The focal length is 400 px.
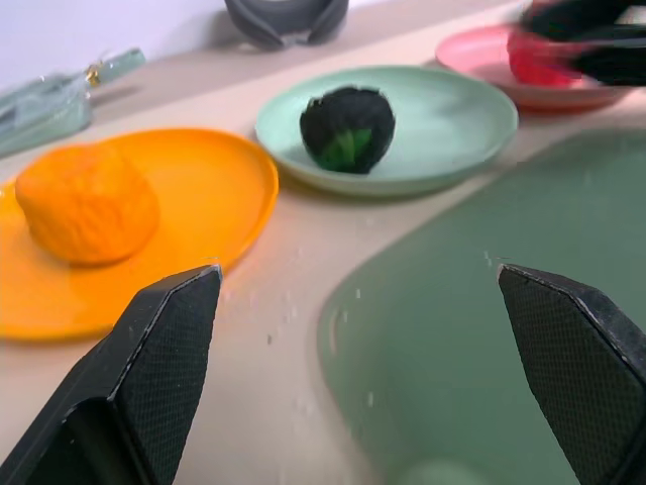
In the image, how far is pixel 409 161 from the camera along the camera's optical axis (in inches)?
11.05

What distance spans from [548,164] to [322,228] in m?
0.16

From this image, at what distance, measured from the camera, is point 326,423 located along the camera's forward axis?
5.77 inches

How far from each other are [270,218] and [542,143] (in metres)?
0.20

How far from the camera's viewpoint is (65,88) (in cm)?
41.4

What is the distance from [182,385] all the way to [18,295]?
0.19m

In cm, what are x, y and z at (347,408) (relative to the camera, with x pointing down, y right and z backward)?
(6.2, 0.9, -14.9)

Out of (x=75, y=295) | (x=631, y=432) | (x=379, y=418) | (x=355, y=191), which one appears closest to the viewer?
(x=631, y=432)

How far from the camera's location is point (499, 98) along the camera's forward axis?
0.30 metres

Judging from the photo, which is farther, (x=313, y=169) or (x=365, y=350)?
(x=313, y=169)

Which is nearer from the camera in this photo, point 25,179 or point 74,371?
point 74,371

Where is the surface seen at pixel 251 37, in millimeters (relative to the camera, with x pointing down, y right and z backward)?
(-276, -95, -530)

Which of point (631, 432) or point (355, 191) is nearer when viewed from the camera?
point (631, 432)

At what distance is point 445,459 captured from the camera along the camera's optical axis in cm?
12.9

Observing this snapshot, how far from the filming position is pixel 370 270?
0.668 feet

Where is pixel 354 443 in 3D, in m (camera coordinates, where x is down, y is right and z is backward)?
(0.070, 0.011, -0.140)

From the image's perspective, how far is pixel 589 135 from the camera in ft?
0.95

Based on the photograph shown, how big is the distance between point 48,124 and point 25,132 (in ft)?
0.07

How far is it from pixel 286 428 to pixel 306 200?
0.492ft

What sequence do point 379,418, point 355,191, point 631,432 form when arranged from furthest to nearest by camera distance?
point 355,191, point 379,418, point 631,432

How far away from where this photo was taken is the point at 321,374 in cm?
16.3

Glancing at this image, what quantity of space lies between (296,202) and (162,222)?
3.38 inches

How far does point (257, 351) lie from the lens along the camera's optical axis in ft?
0.58
